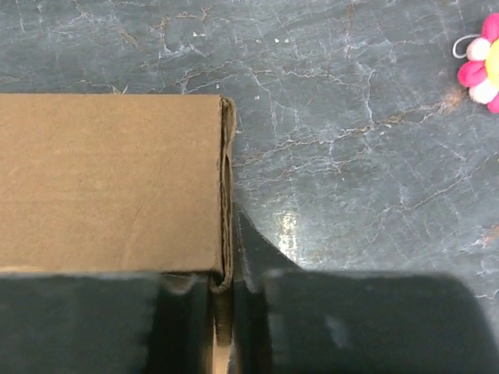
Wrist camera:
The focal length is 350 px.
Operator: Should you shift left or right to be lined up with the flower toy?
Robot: Right.
